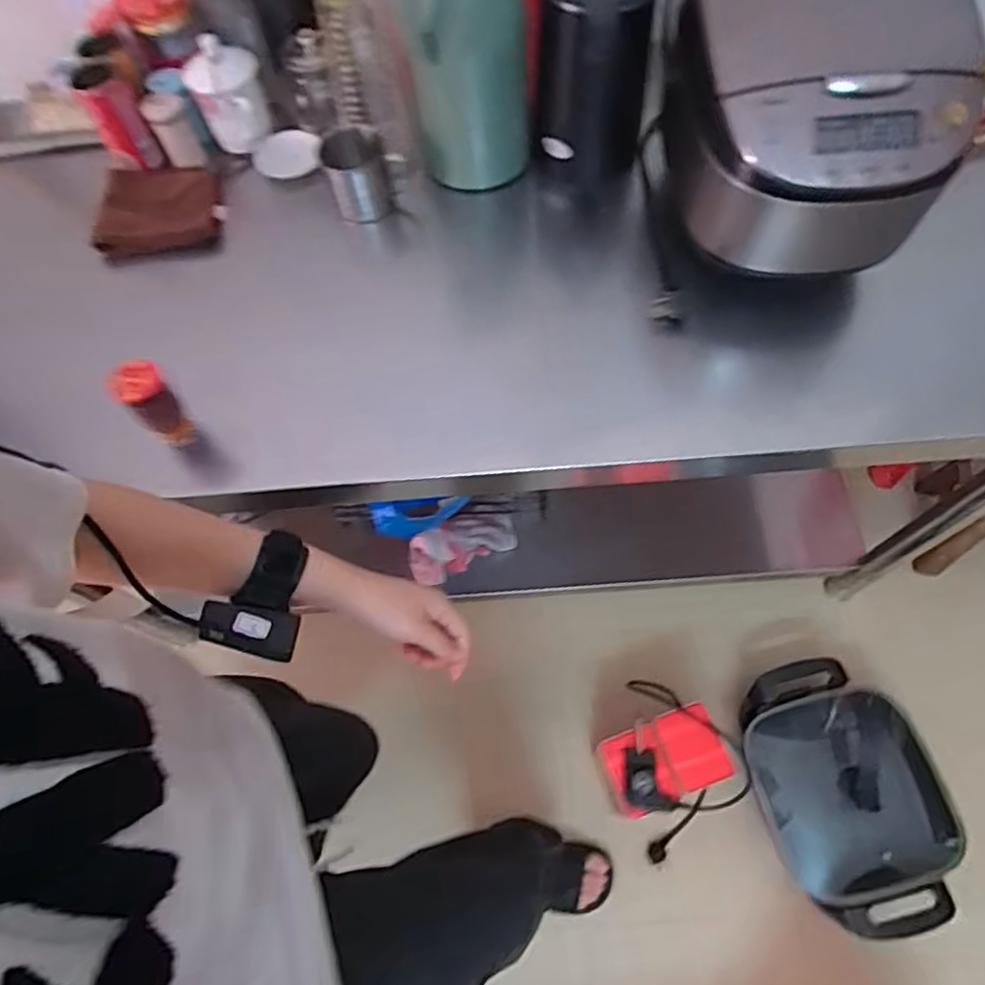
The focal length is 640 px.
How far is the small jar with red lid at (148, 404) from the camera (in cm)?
64.0
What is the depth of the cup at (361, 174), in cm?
80.3
